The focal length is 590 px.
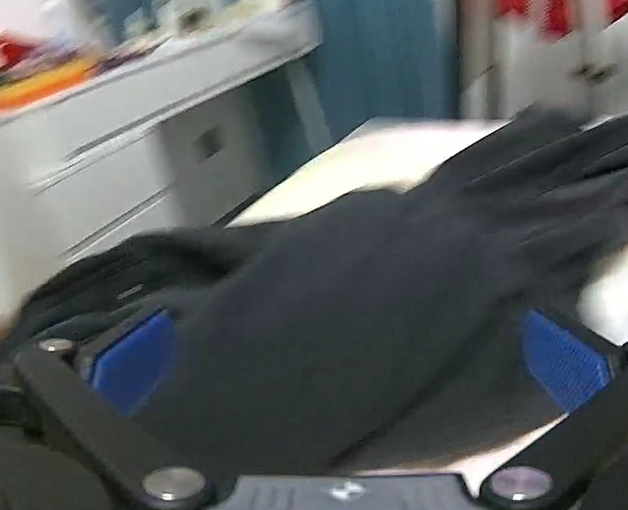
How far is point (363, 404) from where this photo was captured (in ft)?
1.08

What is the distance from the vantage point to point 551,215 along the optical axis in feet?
1.75

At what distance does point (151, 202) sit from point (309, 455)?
1.30 metres

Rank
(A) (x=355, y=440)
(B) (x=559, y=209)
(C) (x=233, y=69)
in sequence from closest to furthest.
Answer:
(A) (x=355, y=440) < (B) (x=559, y=209) < (C) (x=233, y=69)

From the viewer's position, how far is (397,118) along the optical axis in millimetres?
2145

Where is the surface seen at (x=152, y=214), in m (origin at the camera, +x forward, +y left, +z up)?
(1.531, 0.428, 0.101)

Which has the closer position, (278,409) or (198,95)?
(278,409)

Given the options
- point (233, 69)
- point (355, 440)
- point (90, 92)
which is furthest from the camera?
point (233, 69)

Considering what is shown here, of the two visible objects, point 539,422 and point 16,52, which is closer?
point 539,422

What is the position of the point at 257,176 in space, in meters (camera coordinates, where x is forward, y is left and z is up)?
(2.541, 0.244, 0.337)

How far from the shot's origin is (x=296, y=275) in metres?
0.36

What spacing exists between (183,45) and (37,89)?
47.7 centimetres

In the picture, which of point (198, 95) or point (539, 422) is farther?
point (198, 95)

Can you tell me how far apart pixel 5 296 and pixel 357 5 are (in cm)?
155.1

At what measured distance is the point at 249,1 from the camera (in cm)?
198.8

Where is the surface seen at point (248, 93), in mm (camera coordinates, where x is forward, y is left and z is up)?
(2401, 279, 668)

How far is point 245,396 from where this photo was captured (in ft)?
1.11

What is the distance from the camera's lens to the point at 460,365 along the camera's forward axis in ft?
1.10

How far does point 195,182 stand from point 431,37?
1.04 m

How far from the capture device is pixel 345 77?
2.17 meters

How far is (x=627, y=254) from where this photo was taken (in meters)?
0.47

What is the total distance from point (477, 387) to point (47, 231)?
1.19 m

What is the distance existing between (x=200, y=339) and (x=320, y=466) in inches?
4.05
